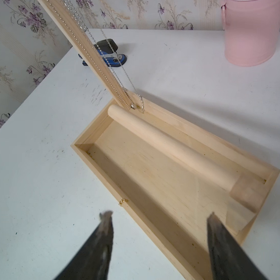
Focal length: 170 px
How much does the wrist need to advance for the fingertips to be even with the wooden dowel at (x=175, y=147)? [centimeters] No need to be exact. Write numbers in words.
five centimetres
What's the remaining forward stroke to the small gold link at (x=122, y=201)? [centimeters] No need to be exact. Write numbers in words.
eleven centimetres
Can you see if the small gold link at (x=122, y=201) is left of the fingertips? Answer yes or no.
yes
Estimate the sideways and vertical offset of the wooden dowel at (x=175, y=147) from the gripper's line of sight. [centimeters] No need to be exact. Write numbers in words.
right by one centimetre; up by two centimetres
